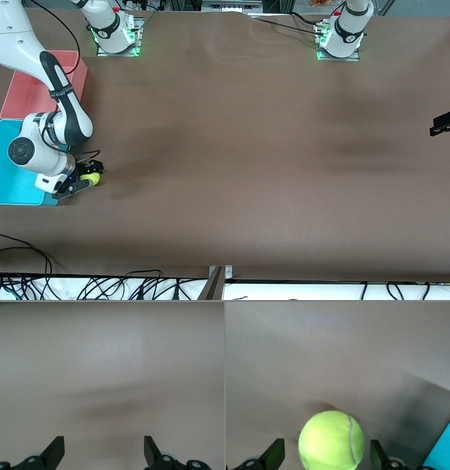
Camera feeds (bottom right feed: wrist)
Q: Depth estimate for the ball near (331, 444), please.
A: I'd say 12.5 centimetres.
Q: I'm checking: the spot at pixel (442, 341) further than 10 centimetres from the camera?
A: yes
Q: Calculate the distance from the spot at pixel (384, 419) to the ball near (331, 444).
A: I get 8.0 centimetres.
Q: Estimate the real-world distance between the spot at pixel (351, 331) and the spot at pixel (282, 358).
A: Close to 8.4 centimetres.
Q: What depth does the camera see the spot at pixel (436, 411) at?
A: Roughly 17.3 centimetres from the viewpoint.
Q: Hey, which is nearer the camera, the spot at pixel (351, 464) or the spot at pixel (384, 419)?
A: The spot at pixel (351, 464) is closest.
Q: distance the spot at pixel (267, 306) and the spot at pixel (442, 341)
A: About 19.5 centimetres.
